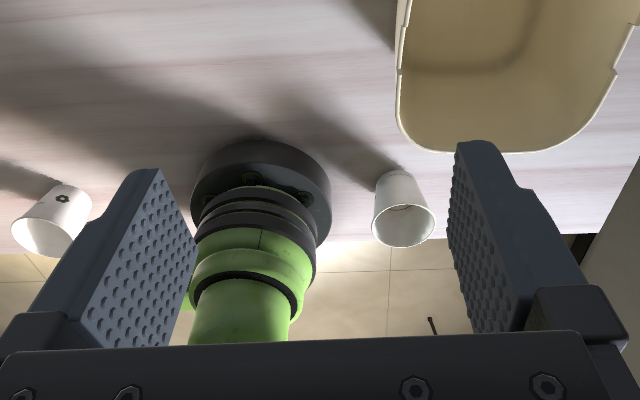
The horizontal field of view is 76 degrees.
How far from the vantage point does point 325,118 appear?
1.552 feet

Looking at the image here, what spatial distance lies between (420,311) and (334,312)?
1.394 ft

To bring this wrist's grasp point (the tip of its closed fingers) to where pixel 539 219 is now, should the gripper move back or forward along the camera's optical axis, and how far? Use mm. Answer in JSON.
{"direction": "back", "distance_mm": 43}

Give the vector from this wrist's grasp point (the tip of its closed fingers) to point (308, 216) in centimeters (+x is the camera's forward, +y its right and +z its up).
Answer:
(33.9, -1.0, -1.8)

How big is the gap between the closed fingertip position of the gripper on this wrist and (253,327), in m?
0.267

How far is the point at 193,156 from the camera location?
0.513m

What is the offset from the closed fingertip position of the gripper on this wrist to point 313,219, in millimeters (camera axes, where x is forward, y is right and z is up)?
(352, -5, -22)

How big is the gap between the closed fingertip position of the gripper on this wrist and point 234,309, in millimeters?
268

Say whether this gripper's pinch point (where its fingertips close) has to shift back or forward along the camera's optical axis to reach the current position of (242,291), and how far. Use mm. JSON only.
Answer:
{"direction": "forward", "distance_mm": 250}

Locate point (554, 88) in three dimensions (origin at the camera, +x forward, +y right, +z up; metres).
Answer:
(0.359, 0.204, 0.097)

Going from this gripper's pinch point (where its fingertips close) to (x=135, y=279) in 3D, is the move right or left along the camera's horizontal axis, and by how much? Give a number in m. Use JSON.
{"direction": "left", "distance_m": 0.044}

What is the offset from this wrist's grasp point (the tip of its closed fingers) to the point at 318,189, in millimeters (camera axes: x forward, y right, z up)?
(353, 1, 13)

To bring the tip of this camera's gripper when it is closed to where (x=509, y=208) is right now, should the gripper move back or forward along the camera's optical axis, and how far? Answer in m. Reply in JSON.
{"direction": "back", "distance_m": 0.040}

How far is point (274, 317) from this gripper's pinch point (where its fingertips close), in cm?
27.4

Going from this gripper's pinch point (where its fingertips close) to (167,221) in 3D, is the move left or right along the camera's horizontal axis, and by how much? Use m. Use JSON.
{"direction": "left", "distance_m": 0.043}

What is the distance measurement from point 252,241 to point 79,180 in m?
0.291

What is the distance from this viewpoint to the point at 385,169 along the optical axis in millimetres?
520

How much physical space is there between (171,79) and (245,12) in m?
0.113

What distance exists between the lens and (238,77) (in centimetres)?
44.2

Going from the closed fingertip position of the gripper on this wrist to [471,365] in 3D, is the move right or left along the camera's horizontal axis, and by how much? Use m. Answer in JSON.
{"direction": "right", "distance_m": 0.025}
